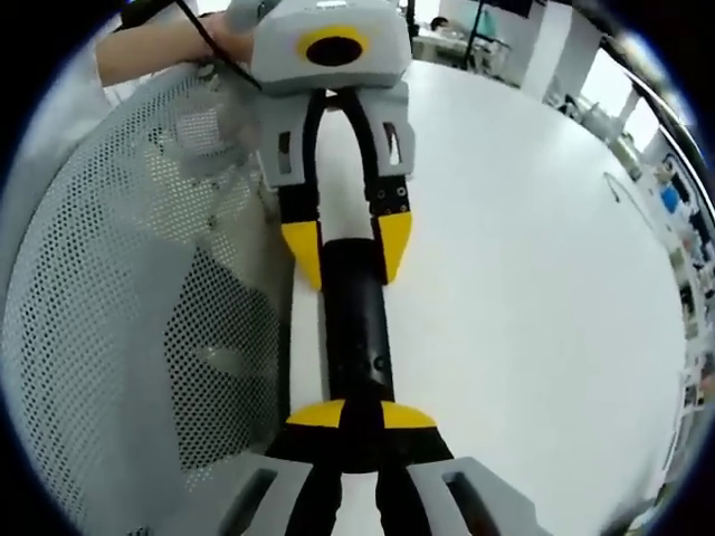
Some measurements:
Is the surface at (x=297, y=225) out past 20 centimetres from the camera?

No

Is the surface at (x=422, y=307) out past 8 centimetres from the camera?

Yes

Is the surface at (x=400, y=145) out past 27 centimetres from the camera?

No

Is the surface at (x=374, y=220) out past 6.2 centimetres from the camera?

Yes

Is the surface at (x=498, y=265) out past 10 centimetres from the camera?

Yes

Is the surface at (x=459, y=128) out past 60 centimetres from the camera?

No

